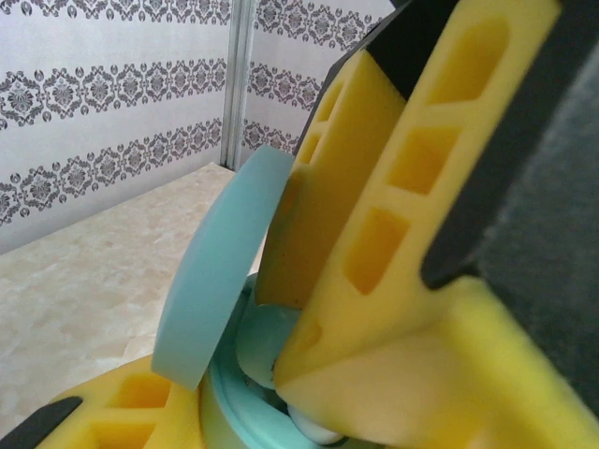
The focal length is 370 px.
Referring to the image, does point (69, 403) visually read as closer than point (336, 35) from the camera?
Yes

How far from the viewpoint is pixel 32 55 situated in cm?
47.7

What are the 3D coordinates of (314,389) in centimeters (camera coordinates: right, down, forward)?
(0.3, 2.1, 4.8)

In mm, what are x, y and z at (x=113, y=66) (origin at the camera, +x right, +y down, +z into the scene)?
(-287, -257, 584)

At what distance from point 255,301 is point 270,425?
0.03m

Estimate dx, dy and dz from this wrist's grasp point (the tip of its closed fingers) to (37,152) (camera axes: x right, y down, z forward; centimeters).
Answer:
(-37.1, -14.4, 43.4)

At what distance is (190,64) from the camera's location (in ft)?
2.38

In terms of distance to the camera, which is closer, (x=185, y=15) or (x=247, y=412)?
(x=247, y=412)

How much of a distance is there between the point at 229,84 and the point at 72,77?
0.38m

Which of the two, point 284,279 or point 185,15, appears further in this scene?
point 185,15

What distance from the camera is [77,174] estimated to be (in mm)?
597

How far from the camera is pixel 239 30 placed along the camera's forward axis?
788mm

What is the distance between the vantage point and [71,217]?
0.62 meters

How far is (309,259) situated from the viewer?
0.08 metres

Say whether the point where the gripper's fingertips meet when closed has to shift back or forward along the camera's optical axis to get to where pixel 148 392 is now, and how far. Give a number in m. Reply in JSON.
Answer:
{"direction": "back", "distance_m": 0.022}

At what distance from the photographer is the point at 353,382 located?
0.139 ft

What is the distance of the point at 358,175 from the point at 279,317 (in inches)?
1.36

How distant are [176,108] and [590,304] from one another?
0.79 m

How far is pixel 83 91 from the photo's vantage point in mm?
556

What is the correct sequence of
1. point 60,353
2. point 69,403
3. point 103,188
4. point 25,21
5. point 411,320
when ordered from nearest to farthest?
point 411,320 < point 69,403 < point 60,353 < point 25,21 < point 103,188

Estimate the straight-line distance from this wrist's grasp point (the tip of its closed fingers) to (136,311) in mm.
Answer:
442

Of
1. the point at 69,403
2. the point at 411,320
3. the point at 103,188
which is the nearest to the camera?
the point at 411,320

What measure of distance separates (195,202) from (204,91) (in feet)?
0.83

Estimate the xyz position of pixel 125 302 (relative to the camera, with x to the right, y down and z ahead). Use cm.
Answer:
(-22.3, 10.0, 48.7)

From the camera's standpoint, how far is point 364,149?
79 mm

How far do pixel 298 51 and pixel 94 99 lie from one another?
41.1 centimetres

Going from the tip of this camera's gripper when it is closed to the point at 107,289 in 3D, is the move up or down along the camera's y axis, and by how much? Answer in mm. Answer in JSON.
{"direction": "down", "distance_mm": 51}
